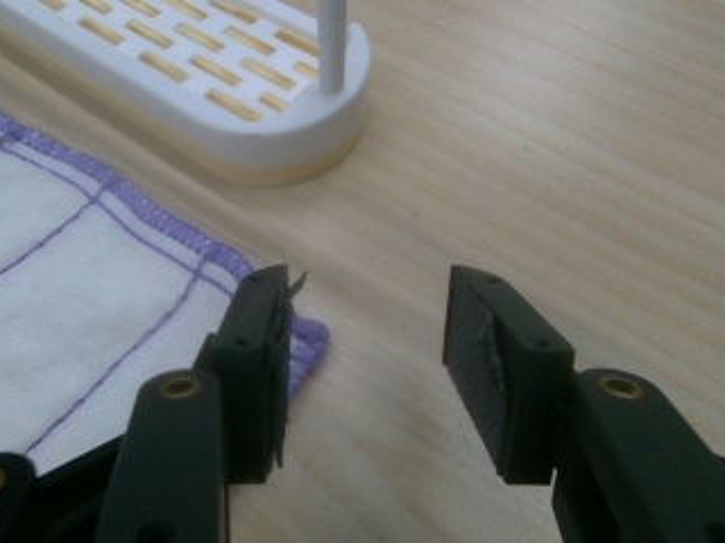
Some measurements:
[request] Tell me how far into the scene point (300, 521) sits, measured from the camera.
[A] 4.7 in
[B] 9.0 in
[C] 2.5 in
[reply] [A]
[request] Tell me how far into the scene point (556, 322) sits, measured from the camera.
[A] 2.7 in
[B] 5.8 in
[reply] [B]
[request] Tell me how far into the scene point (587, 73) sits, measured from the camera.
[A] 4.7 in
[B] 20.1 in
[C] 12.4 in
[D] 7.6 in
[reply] [D]
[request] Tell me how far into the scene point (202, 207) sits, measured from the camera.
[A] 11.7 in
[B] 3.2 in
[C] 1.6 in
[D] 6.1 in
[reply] [D]
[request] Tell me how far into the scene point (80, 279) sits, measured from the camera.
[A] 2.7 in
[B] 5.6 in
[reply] [B]
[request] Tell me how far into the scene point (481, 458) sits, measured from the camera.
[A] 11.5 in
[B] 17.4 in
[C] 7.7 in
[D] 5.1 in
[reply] [D]
